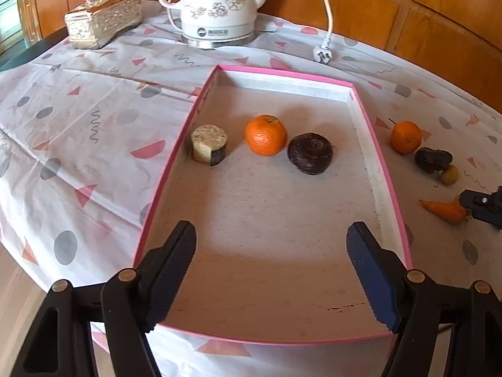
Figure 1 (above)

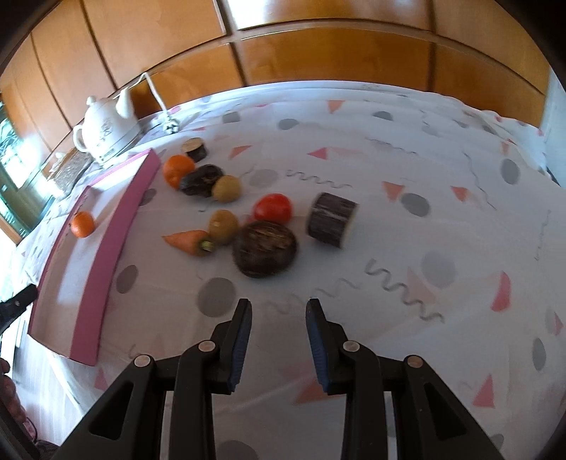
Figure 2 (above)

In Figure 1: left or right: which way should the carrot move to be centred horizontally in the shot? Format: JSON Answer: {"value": "left"}
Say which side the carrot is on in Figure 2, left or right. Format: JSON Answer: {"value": "left"}
